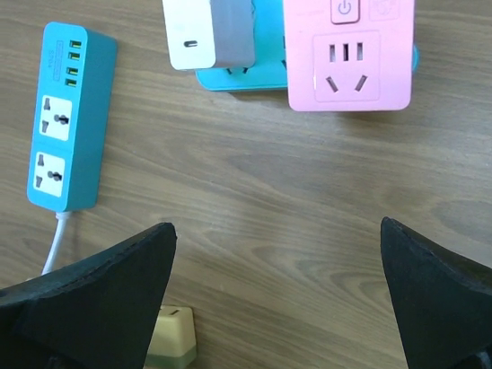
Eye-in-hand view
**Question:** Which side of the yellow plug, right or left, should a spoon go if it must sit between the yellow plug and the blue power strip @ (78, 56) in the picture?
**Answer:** left

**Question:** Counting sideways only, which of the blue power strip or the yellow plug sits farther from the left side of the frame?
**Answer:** the yellow plug

